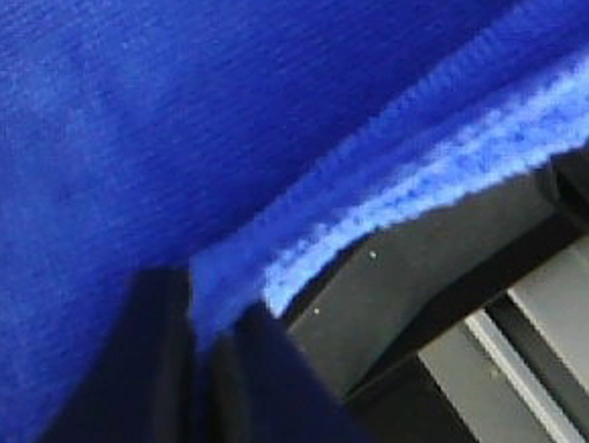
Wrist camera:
Seen from the camera, of the spot at pixel <51, 441> and the spot at pixel <147, 318> the further one is the spot at pixel <147, 318>.
The spot at pixel <419, 378> and the spot at pixel <131, 322> are 23.9 cm apart.
The range from the camera to the spot at pixel <413, 218> is 28.0 cm.
Of the spot at pixel <202, 324> and the spot at pixel <419, 378>, the camera is closer to the spot at pixel <202, 324>.
Of the spot at pixel <551, 362> and the spot at pixel <131, 322>, the one farther from the camera is the spot at pixel <551, 362>.
